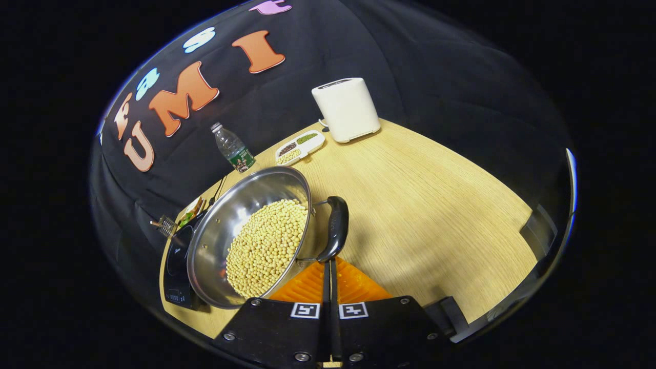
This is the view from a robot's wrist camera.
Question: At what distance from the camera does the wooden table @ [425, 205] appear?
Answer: around 18.9 centimetres

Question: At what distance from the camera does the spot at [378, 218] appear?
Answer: around 20.8 centimetres

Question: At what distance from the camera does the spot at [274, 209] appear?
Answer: around 28.7 centimetres

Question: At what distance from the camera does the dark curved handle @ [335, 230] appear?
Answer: around 12.7 centimetres

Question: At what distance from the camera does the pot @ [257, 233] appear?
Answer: around 26.3 centimetres

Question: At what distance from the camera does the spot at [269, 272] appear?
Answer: around 19.3 centimetres

